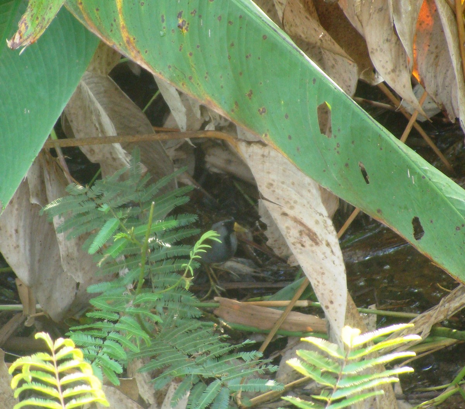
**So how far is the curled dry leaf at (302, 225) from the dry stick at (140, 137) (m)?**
0.39

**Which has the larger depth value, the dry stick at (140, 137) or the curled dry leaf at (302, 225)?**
dry stick

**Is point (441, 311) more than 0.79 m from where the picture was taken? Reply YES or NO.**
YES

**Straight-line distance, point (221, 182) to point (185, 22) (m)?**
0.78

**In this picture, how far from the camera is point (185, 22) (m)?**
1.01

